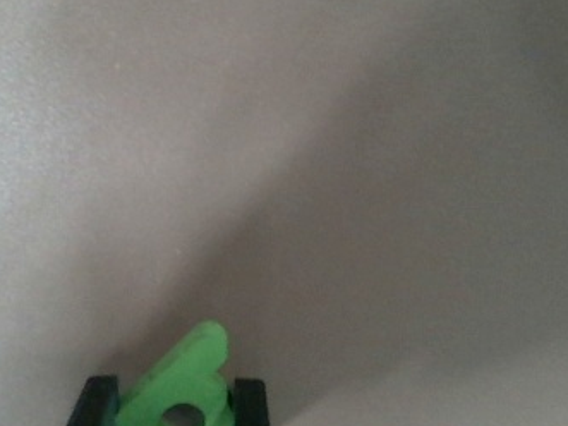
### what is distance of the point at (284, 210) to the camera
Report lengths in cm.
It's about 15.8 centimeters away.

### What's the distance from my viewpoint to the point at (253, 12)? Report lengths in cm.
About 14.8 centimeters from the camera.

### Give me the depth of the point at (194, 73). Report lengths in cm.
14.9 centimeters, roughly.

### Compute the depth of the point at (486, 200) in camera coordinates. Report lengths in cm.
It's roughly 16.4 centimeters from the lens.

